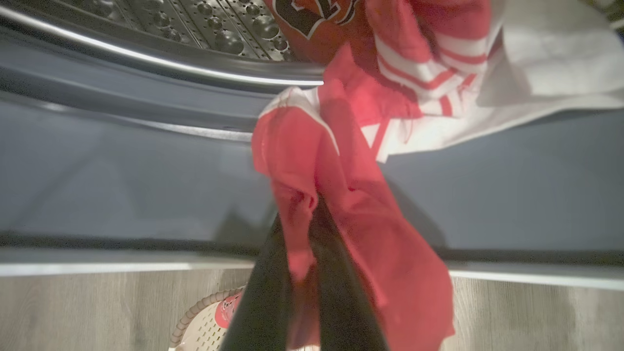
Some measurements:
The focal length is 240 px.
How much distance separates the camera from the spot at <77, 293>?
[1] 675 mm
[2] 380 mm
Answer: 2
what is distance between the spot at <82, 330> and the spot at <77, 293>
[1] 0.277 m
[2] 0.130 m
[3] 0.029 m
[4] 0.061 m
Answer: 4
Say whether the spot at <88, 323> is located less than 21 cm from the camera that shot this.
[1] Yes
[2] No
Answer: 2
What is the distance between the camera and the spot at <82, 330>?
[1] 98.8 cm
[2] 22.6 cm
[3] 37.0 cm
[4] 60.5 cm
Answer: 3
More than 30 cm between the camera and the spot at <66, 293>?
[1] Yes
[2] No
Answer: 1
